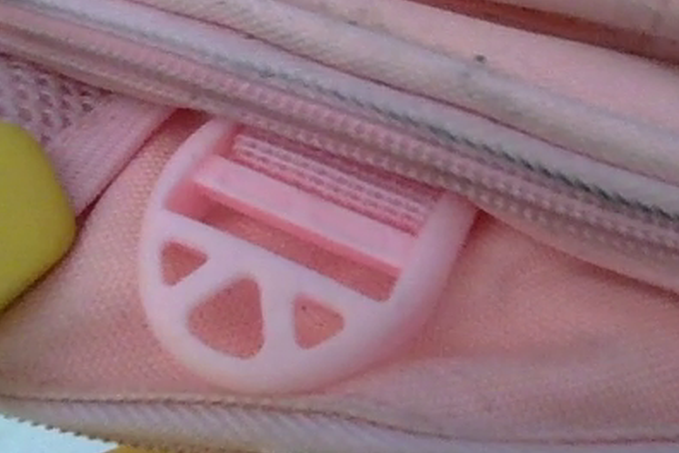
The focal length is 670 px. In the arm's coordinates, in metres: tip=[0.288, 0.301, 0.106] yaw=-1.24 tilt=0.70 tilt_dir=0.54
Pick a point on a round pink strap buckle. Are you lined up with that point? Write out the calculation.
Round pink strap buckle: at (283, 280)
Where the gripper would land, going straight down: (383, 427)
Error right in the image ≈ -0.007 m
Error up in the image ≈ 0.018 m
Image right, in the arm's axes = (cos(yaw), sin(yaw)) = (cos(-1.24), sin(-1.24)) = (0.325, -0.946)
Image up, in the arm's axes = (-sin(yaw), cos(yaw)) = (0.946, 0.325)
Move = error right · image right + error up · image up = -0.007 · (0.325, -0.946) + 0.018 · (0.946, 0.325) = (0.015, 0.012) m
Target = tip + move = (0.288, 0.301) + (0.015, 0.012) = (0.303, 0.313) m
Distance to move = √(0.015² + 0.012²) = 0.019 m
Lined up (within 0.02 m)? 0.019 < 0.02, so yes
